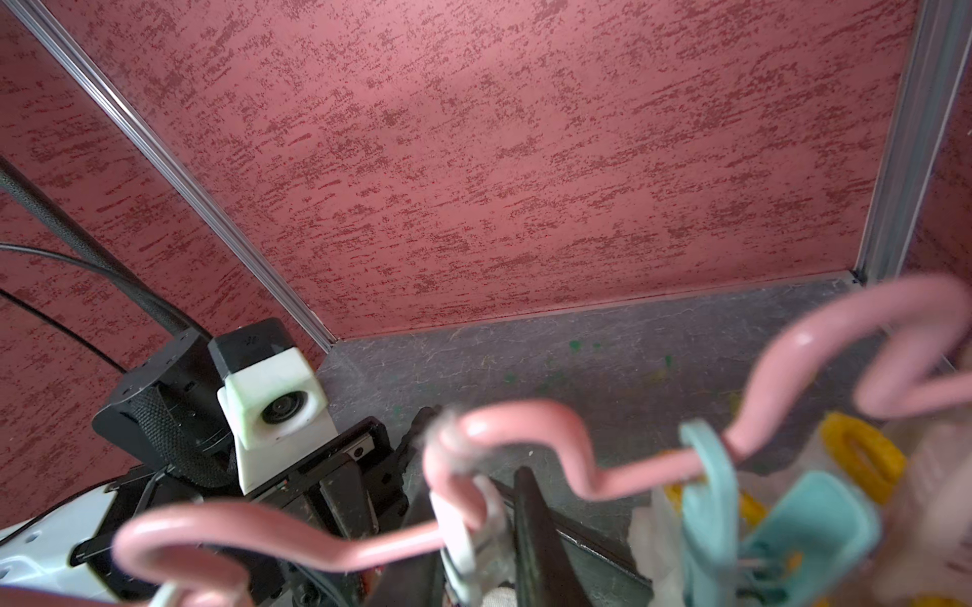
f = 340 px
- Give the lateral move that would center the gripper on the white clothespin at (462, 534). Tell me briefly.
- Estimate: 0.4 centimeters to the left.
